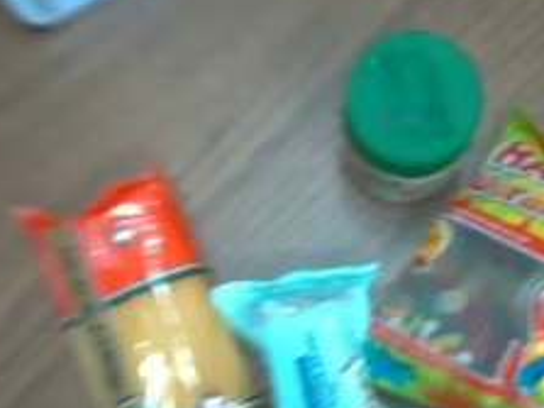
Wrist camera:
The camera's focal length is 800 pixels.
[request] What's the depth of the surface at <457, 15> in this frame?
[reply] Estimated at 466 millimeters.
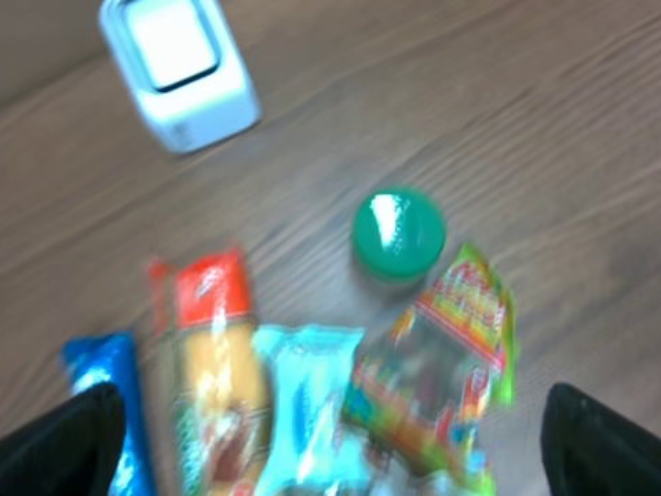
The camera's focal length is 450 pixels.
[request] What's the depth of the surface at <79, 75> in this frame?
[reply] Estimated at 452 millimeters.
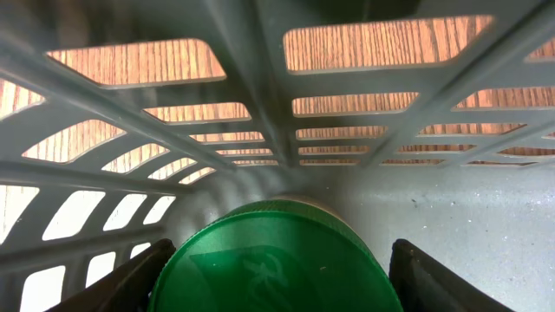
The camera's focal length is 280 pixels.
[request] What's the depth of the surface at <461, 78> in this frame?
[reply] Estimated at 50 millimeters.
